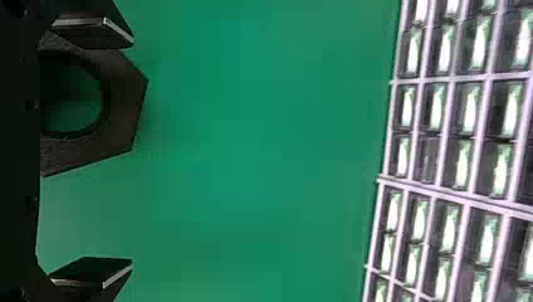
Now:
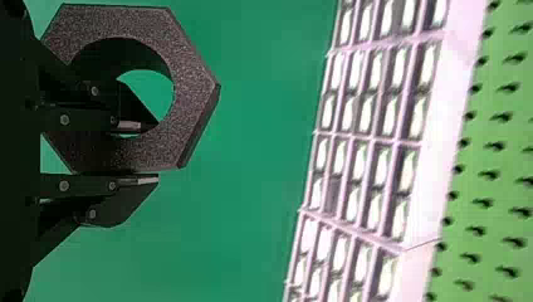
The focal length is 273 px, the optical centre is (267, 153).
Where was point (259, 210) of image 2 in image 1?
[335, 184]
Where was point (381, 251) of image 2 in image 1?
[519, 222]
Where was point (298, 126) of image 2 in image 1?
[375, 76]
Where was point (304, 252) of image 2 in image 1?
[390, 230]
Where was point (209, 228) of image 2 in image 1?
[281, 210]
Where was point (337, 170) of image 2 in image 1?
[435, 125]
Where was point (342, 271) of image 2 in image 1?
[454, 249]
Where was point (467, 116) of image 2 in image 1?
out of view
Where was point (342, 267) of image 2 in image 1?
[453, 245]
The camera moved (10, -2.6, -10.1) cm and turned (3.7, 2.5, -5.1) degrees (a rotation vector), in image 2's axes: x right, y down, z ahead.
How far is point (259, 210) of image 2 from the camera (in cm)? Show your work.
Match in image 1: (335, 184)
Lens distortion: small
Corrected for the turn = (335, 184) rotated by (-3.7, -2.5, 5.1) degrees = (319, 207)
Shift in x = 319 − 259 = 60 px
Pixels from centre = 319 − 267 = 52 px
Depth = (focal length × move right − pixels from centre × move ahead) / shift = (273 × 10 − 52 × (-10.1)) / 60 = (2730 − (-525.2)) / 60 = 3255.2 / 60 = 54.3 cm
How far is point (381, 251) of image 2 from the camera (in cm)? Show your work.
Match in image 1: (519, 222)
Lens distortion: small
Corrected for the turn = (519, 222) rotated by (-3.7, -2.5, 5.1) degrees = (495, 259)
Shift in x = 495 − 381 = 114 px
Pixels from centre = 495 − 267 = 228 px
Depth = (focal length × move right − pixels from centre × move ahead) / shift = (273 × 10 − 228 × (-10.1)) / 114 = (2730 − (-2302.8)) / 114 = 5032.8 / 114 = 44.1 cm
